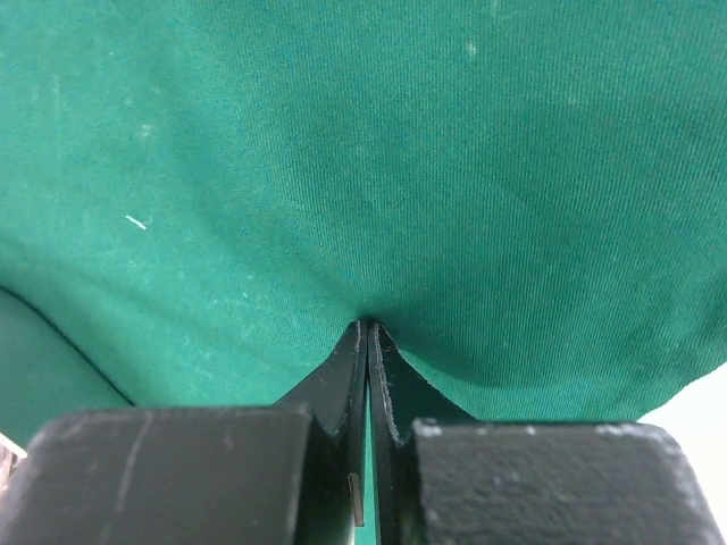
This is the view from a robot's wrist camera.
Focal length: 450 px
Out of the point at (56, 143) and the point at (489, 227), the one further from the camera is the point at (56, 143).
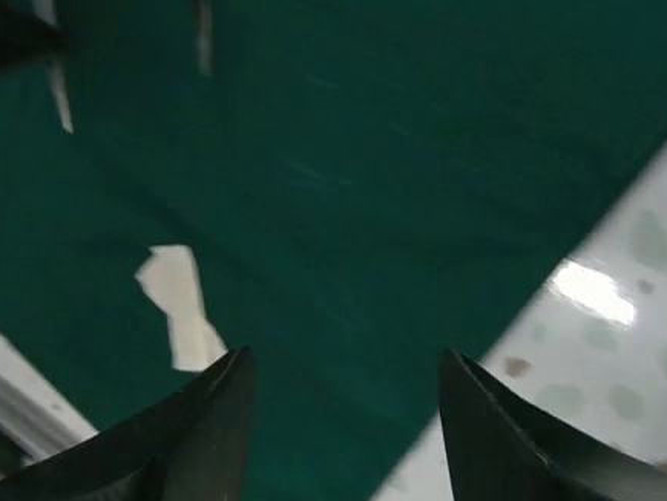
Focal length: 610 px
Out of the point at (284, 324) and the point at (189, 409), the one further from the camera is the point at (284, 324).
